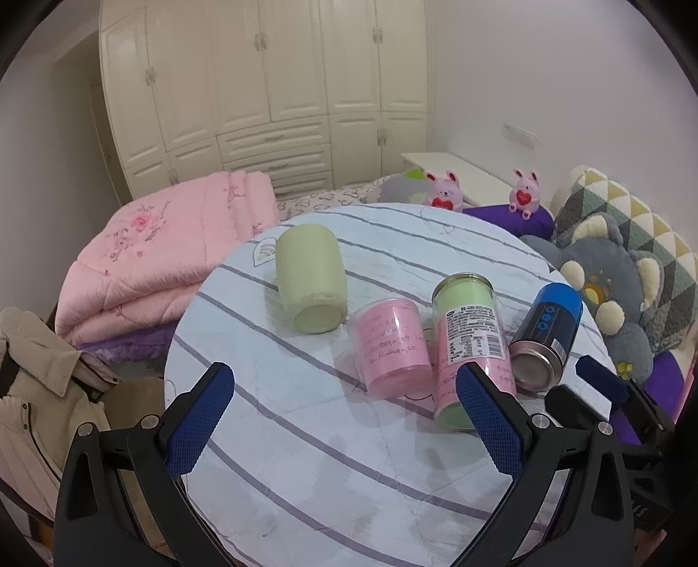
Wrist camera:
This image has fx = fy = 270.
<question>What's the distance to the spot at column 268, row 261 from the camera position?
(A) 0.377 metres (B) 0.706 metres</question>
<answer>A</answer>
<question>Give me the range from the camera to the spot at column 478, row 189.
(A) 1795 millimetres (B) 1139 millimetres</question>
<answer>B</answer>
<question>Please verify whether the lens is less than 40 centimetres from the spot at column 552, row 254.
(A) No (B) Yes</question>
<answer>A</answer>
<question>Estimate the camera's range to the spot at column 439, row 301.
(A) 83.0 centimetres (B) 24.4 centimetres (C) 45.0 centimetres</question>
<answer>B</answer>
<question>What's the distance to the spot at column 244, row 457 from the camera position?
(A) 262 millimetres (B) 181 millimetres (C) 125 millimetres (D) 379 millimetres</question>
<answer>B</answer>
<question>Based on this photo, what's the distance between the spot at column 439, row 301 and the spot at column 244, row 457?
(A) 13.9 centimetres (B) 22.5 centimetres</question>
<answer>B</answer>
